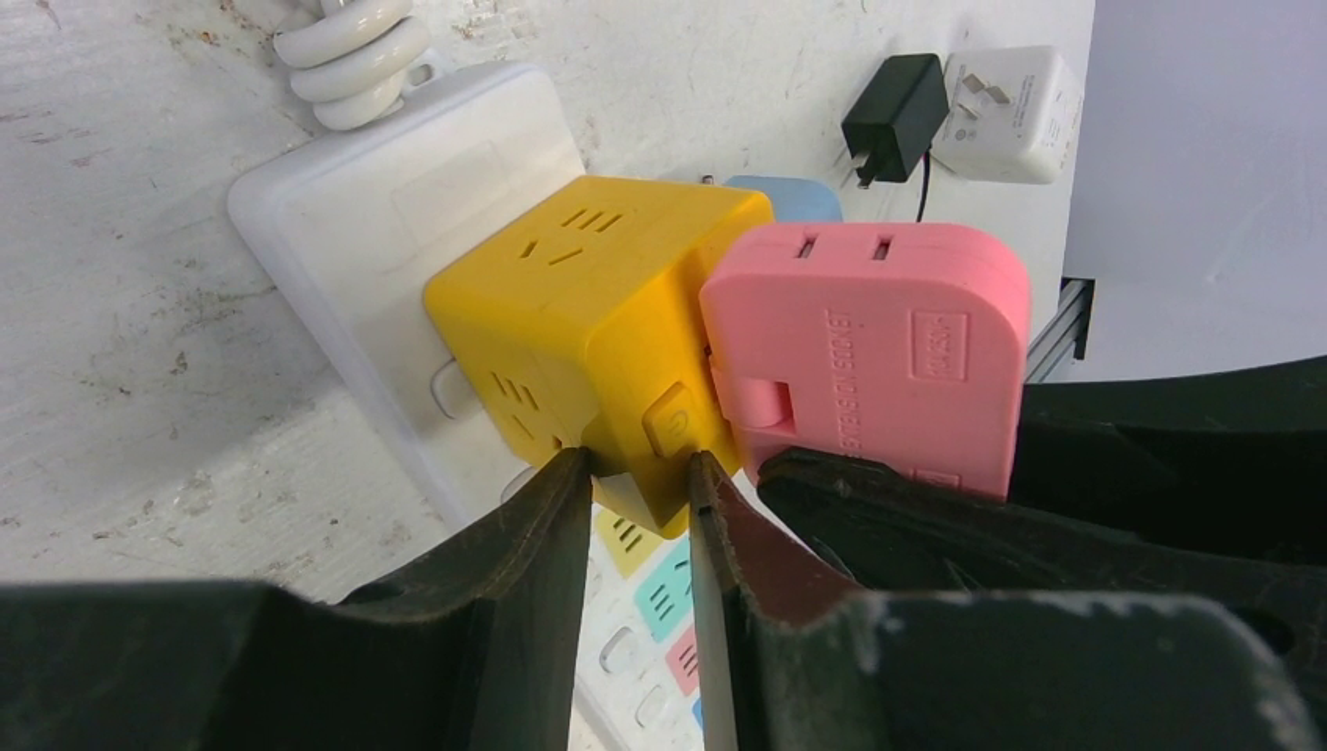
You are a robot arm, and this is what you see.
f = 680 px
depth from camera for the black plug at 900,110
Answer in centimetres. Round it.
Roughly 30 centimetres.
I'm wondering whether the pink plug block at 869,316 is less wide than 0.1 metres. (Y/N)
Y.
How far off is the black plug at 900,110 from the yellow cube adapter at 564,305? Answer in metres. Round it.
Roughly 0.24 metres.
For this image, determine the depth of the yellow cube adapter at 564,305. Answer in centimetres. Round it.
Roughly 13 centimetres.
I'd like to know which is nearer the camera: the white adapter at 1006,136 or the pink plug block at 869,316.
The pink plug block.
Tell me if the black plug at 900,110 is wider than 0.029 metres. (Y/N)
Y.
